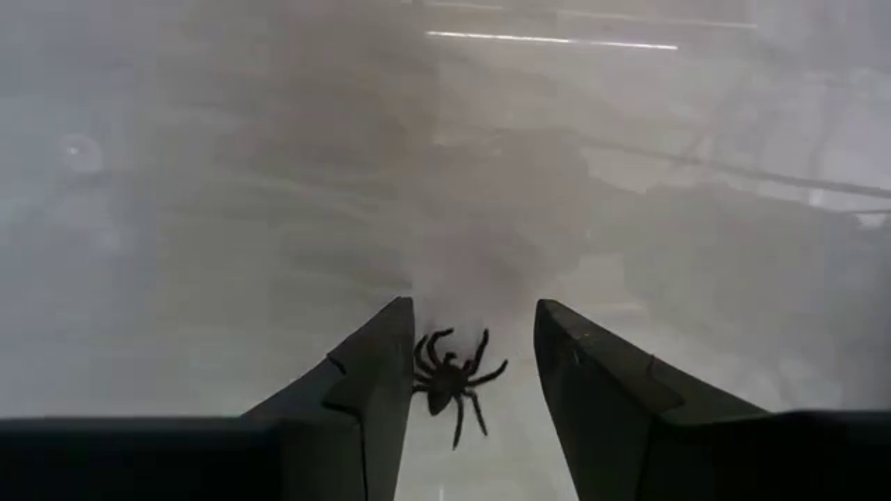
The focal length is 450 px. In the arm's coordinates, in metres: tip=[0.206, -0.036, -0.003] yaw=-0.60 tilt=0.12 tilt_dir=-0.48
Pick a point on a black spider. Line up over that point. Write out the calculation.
Black spider: pixel (453, 375)
Going straight down, the gripper lands at: (480, 316)
Error right in the image: about -0.007 m
Error up in the image: about -0.016 m
Image right, in the arm's axes = (cos(yaw), sin(yaw)) = (cos(-0.60), sin(-0.60)) = (0.825, -0.565)
Image up, in the arm's axes = (-sin(yaw), cos(yaw)) = (0.565, 0.825)
Move = error right * image right + error up * image up = -0.007 * (0.825, -0.565) + (-0.016) * (0.565, 0.825) = (-0.015, -0.009) m
Goal = tip + move = (0.206, -0.036) + (-0.015, -0.009) = (0.191, -0.045) m
Distance to move = sqrt((-0.015)^2 + (-0.009)^2) = 0.017 m
Lined up before moving (within 0.02 m)? 0.017 < 0.02, so yes
